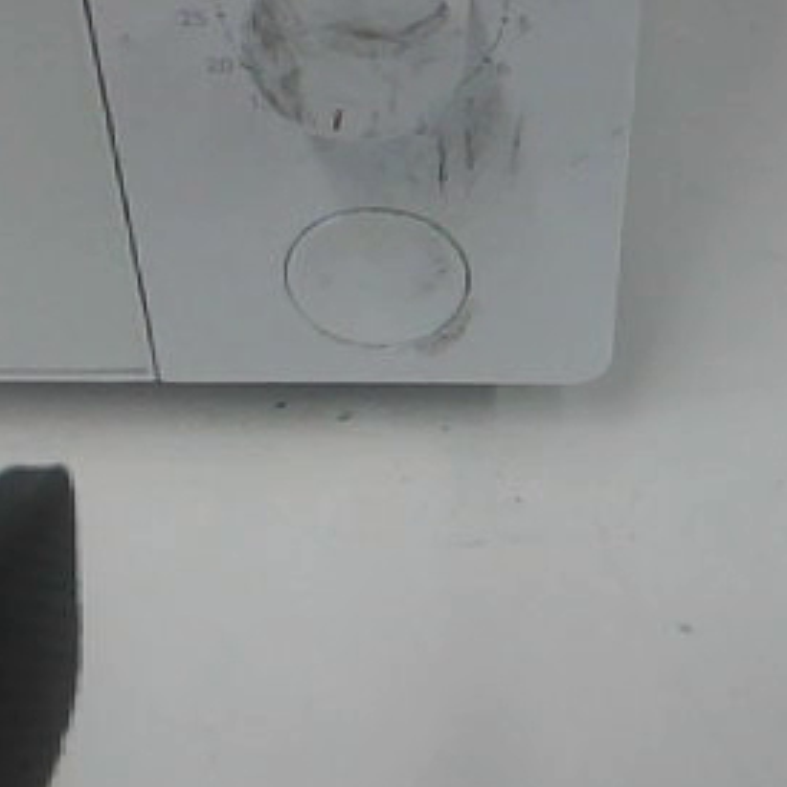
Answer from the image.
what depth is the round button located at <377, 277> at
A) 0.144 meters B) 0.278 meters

B

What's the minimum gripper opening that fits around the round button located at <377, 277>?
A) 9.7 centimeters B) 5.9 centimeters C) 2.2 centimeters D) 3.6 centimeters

D

